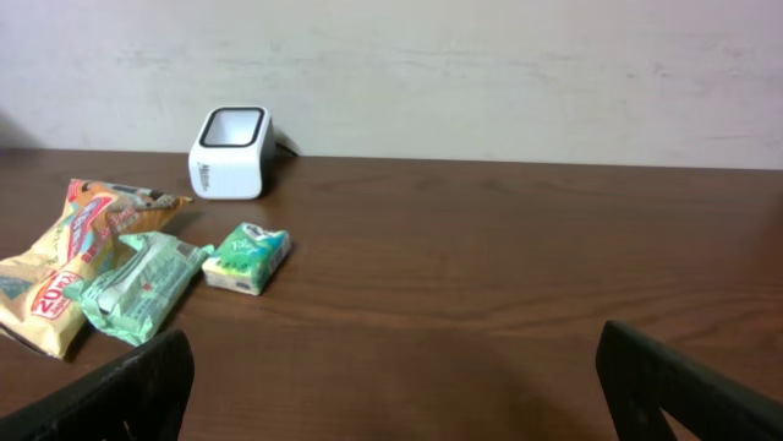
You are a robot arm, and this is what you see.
1. With pixel columns counted from the left edge, is the green packet @ x=126, y=299's column minus the centre column negative or positive?
Negative
2. To push the green packet @ x=126, y=299 off the farther of the photo's left and right edges, which side of it do I poke, left or right?
Left
3. Does the yellow snack bag @ x=110, y=210 appear somewhere other than right of the photo's centre?
Yes
